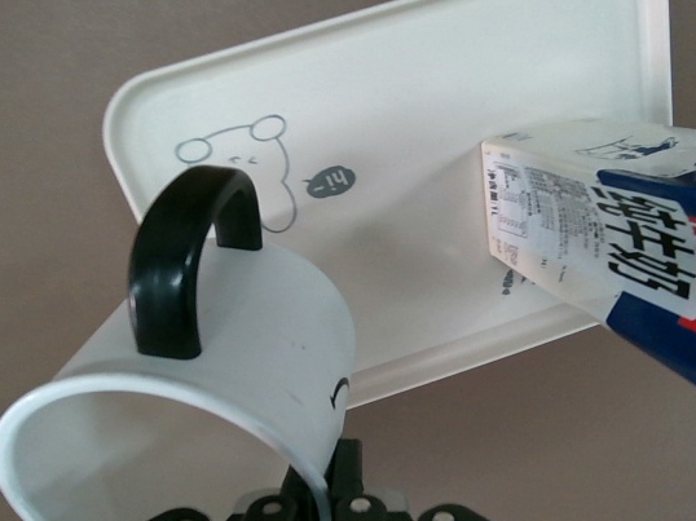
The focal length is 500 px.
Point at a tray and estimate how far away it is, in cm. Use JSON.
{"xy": [355, 116], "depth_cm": 27.2}
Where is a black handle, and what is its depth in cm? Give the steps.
Location: (206, 195)
Edge pixels: (137, 345), (238, 170)
Apparent size = √((238 - 137)² + (345 - 170)²) = 202 px
Physical size ≈ 4.9 cm
Depth = focal length × physical size / apparent size = 500 × 4.9 / 202 = 12.1 cm
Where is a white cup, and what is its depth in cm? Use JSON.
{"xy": [140, 433], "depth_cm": 17.6}
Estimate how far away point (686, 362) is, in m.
0.18
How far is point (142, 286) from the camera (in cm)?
10.6
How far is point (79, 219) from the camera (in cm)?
26.9
